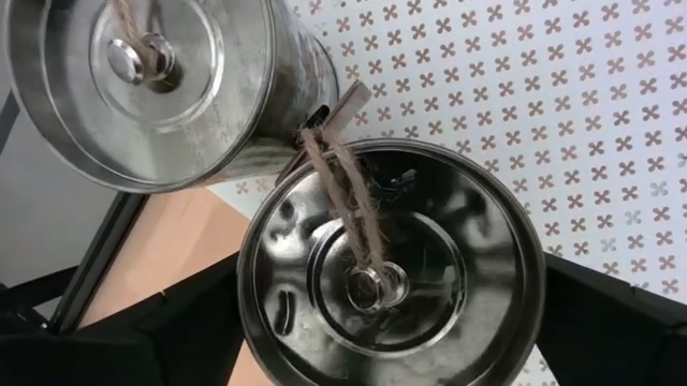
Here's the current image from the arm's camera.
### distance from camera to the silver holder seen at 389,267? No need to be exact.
around 8 cm

